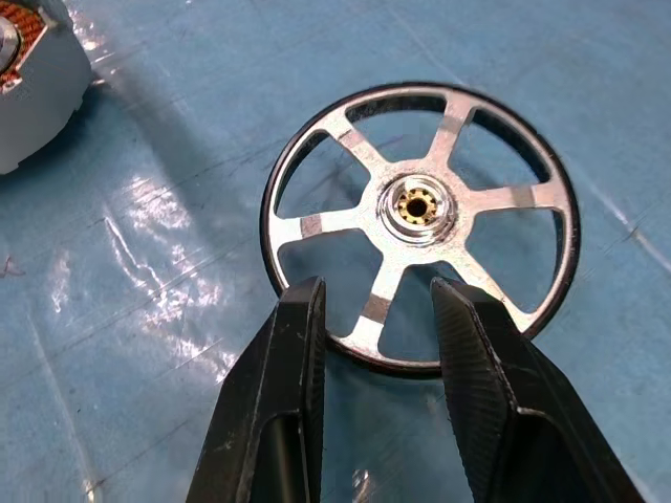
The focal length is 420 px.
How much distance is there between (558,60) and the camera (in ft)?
0.60

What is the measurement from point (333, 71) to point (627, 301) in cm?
14.0

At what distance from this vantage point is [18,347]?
0.12 metres

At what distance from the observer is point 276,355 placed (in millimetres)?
69

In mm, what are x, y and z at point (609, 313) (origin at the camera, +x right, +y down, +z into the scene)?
(86, 18, 127)

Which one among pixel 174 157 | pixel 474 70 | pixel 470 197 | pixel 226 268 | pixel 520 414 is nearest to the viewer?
pixel 520 414

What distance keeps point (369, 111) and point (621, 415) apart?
0.11 meters

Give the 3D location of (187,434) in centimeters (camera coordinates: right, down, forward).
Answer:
(-3.9, 4.9, 11.1)

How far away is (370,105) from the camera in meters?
0.11

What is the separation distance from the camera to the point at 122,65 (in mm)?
181

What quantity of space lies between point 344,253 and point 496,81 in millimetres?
107

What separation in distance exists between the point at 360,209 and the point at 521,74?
0.402 ft

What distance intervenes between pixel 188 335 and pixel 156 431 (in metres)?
0.03

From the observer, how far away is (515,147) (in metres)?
0.10

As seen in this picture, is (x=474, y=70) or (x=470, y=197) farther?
(x=474, y=70)

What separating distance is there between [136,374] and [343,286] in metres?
0.07

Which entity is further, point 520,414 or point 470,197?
point 470,197

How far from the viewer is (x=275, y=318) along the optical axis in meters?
0.08

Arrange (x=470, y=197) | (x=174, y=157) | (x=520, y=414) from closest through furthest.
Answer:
(x=520, y=414) < (x=470, y=197) < (x=174, y=157)

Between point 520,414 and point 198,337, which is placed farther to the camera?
point 198,337

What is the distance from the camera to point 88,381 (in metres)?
0.12

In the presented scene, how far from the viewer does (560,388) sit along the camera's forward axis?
6.2 centimetres

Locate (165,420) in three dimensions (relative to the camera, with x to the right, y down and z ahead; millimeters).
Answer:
(-46, 46, 113)
